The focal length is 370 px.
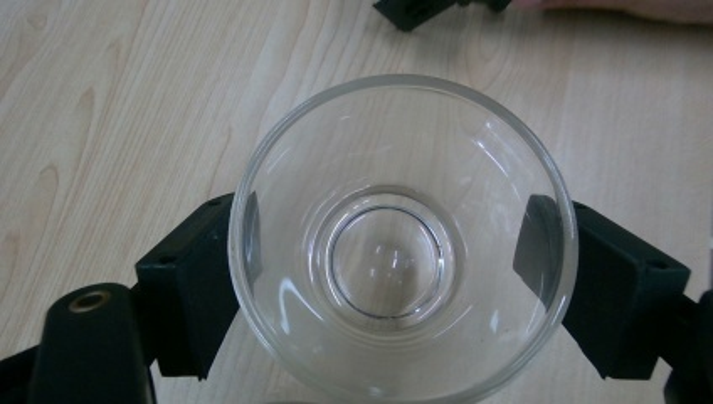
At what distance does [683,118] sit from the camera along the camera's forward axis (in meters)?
0.19

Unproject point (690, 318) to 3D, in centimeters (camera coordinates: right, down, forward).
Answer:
(5.9, 2.1, 6.5)

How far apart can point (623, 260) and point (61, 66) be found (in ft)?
0.98

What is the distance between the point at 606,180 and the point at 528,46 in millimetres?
87

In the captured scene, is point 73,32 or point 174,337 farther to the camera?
point 73,32

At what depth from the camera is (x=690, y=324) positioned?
0.06 metres

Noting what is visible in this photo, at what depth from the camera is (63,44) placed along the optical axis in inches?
9.07

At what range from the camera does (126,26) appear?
0.759ft

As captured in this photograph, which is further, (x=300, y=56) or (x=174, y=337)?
(x=300, y=56)

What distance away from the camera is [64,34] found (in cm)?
23.2

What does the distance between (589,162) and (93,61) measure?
0.970 feet

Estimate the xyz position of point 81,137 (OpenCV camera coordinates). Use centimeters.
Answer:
(-16.1, -3.8, 21.2)

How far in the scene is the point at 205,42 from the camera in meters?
0.22

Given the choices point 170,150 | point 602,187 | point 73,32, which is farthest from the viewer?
point 73,32

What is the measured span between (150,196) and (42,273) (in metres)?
0.07

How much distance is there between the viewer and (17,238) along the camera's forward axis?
0.20 m

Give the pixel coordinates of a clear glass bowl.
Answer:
[404, 241]

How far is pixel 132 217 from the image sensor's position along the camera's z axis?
197 mm
